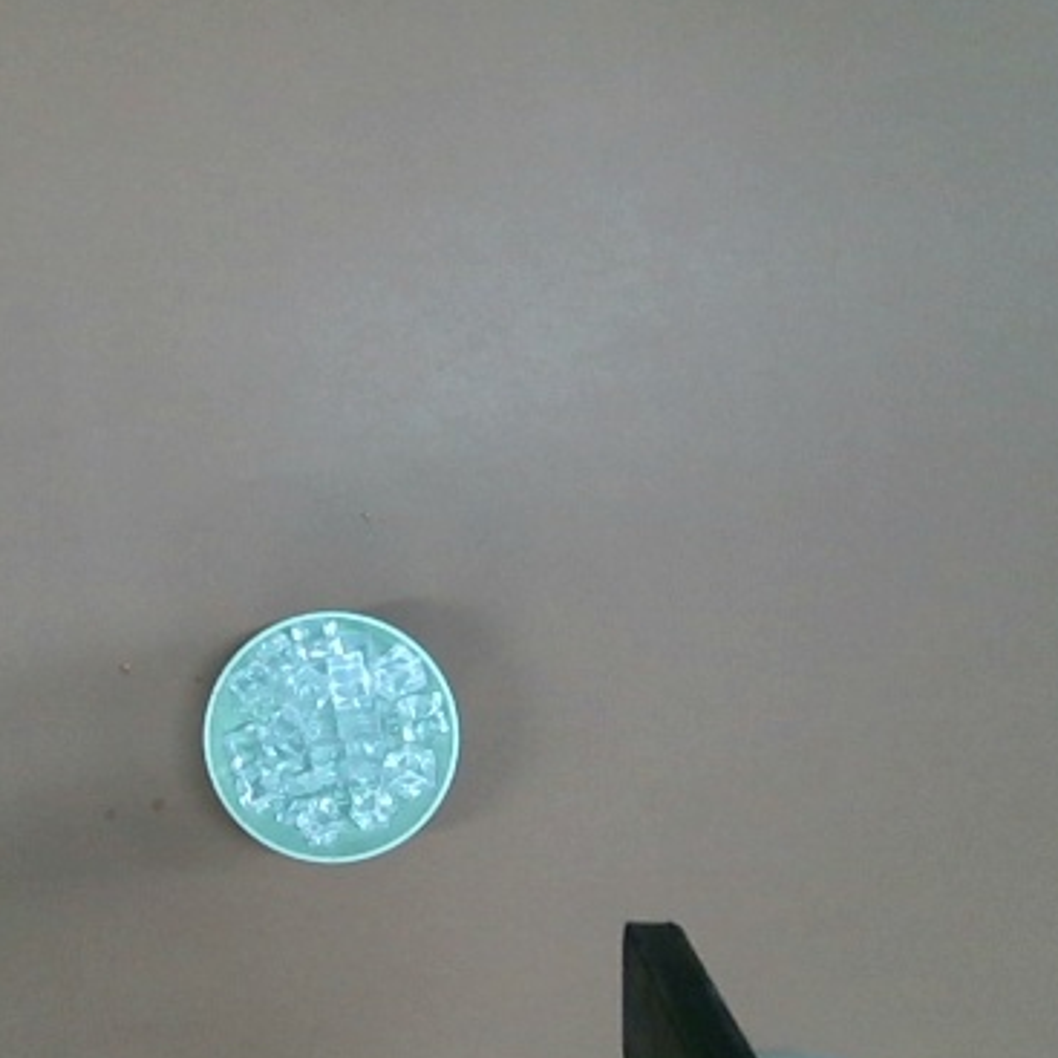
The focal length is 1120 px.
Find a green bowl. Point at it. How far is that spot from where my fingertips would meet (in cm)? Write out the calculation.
Where the fingertips would meet: at (296, 946), depth ≈ 16.4 cm
Green bowl: at (335, 716), depth ≈ 60.3 cm
Ahead = object depth - fingertip depth = 60.3 - 16.4 = 43.9 cm
Right of the fingertips ≈ -0.7 cm
Down from the fingertips ≈ 3.5 cm
Distance = √(ahead² + right² + down²) = √(43.9² + (-0.7)² + 3.5²) = 44.0 cm
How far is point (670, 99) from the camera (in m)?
0.62
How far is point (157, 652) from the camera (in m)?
0.64
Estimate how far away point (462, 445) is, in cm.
63.1
